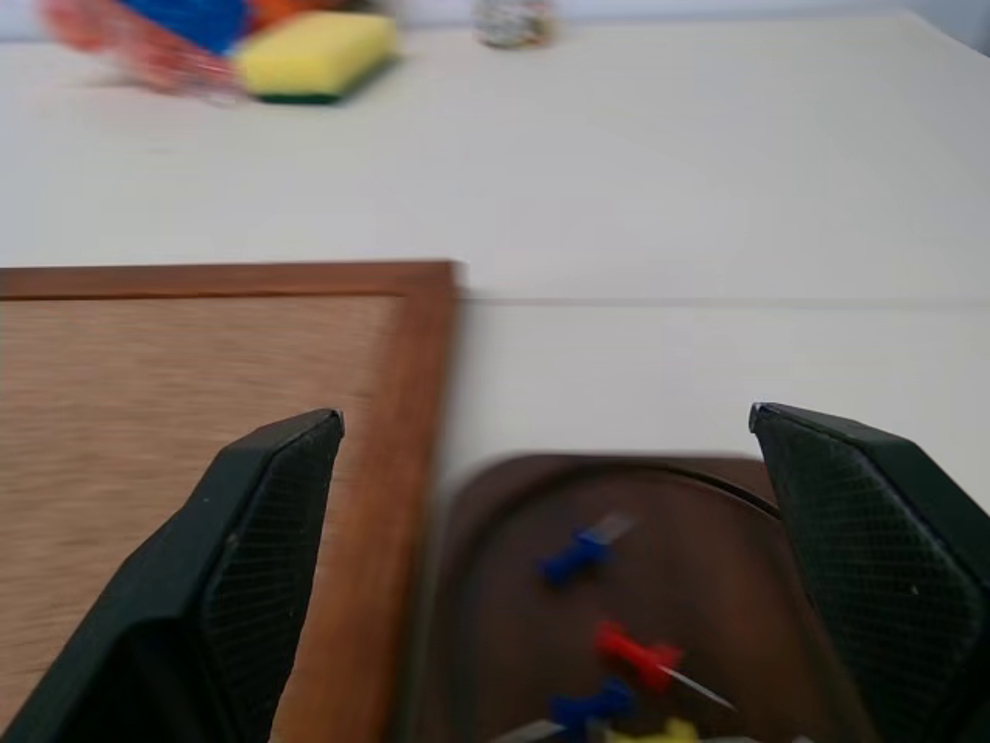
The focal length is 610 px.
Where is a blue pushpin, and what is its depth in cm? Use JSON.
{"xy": [590, 550], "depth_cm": 13.4}
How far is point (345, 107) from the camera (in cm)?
38.6
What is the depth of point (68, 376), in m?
0.180
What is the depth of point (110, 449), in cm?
15.8
